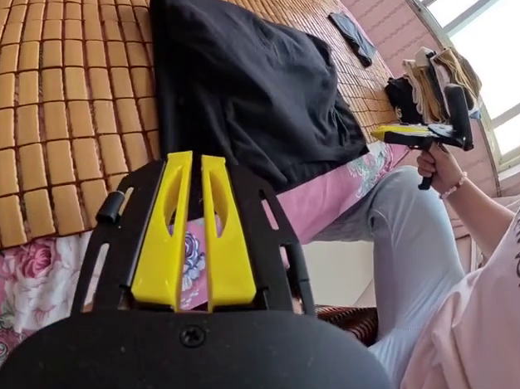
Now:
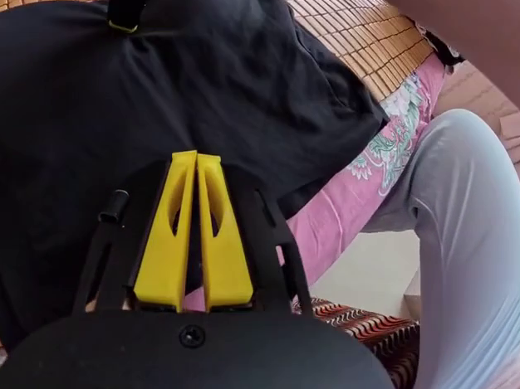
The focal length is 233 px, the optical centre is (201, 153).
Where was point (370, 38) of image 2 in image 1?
[365, 107]
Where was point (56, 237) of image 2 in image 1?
[229, 138]
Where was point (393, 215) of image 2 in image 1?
[354, 224]
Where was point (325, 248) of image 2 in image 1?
[334, 202]
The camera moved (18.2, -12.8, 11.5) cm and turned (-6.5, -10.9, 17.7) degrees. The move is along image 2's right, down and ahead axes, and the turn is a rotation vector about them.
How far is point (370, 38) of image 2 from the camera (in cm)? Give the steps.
Match in image 1: (365, 107)
Lens distortion: too large to triangulate
Estimated depth ≈ 33.0 cm
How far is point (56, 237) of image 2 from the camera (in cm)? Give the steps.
Match in image 1: (229, 138)
Lens distortion: too large to triangulate
Estimated depth ≈ 14.9 cm
